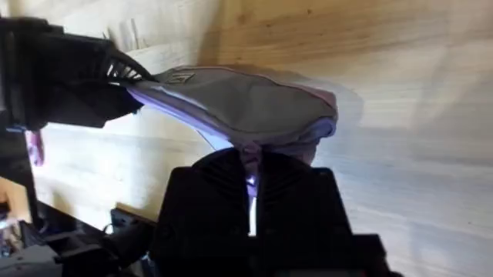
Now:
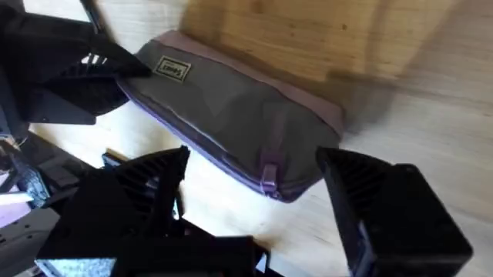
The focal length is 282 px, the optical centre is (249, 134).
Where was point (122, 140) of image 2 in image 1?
[132, 188]
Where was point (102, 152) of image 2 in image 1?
[112, 208]
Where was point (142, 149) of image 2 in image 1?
[150, 192]
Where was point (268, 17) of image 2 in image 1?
[250, 25]
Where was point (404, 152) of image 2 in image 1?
[389, 109]
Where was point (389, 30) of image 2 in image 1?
[344, 3]
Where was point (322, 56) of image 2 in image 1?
[297, 42]
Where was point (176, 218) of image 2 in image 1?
hidden
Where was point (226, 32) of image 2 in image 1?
[219, 49]
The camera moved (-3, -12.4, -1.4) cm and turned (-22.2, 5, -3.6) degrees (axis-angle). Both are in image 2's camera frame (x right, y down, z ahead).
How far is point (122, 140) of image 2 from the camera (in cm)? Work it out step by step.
In image 1: (132, 188)
Lens distortion: small
With the camera's turn undone = (132, 188) rotated by (22.2, -5, 3.6) degrees = (101, 69)
Disparity in y = 69 − 140 = -71 px
Pixels from centre = 69 − 134 = -65 px
Depth = (focal length × move down − pixels from centre × move ahead) ÷ disparity = (282 × (-12.4) − (-65) × (-1.4)) ÷ (-71) = (-3496.8 − 91) ÷ (-71) = -3587.8 ÷ (-71) = 50.5 cm
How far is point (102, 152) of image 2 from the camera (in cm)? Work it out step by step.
In image 1: (112, 208)
Lens distortion: small
With the camera's turn undone = (112, 208) rotated by (22.2, -5, 3.6) degrees = (82, 88)
Disparity in y = 88 − 152 = -64 px
Pixels from centre = 88 − 134 = -46 px
Depth = (focal length × move down − pixels from centre × move ahead) ÷ disparity = (282 × (-12.4) − (-46) × (-1.4)) ÷ (-64) = (-3496.8 − 64.4) ÷ (-64) = -3561.2 ÷ (-64) = 55.6 cm
